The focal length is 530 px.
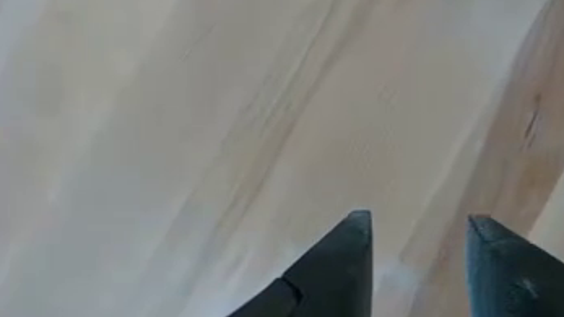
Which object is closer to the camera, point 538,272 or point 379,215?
point 538,272

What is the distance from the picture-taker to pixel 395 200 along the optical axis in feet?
0.724

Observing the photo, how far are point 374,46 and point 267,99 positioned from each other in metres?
0.051

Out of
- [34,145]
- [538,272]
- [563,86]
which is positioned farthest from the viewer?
[34,145]

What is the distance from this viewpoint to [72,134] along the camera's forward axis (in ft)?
0.771

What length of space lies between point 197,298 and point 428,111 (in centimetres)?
12.5

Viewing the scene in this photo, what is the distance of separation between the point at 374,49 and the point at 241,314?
0.574ft

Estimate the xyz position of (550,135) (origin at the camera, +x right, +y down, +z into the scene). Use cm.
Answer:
(11.7, -1.0, 21.4)

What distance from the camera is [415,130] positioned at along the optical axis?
220 mm

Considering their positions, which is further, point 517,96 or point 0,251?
point 0,251

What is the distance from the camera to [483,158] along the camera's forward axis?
0.217 m

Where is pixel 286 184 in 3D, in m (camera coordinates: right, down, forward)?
(0.003, 0.011, 0.226)

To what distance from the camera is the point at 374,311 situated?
0.725 feet

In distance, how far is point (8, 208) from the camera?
23.7 cm

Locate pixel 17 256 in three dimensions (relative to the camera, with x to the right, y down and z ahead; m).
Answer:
(-0.106, 0.040, 0.236)

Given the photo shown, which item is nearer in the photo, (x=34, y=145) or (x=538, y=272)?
(x=538, y=272)

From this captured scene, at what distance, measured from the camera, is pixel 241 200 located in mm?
228

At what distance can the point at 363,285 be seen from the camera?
8.1 cm

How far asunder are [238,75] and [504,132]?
0.384ft

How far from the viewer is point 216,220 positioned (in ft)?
0.749

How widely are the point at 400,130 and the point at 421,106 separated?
0.014 metres

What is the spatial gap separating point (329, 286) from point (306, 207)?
151 millimetres

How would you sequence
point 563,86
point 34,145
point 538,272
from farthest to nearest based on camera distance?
point 34,145 → point 563,86 → point 538,272
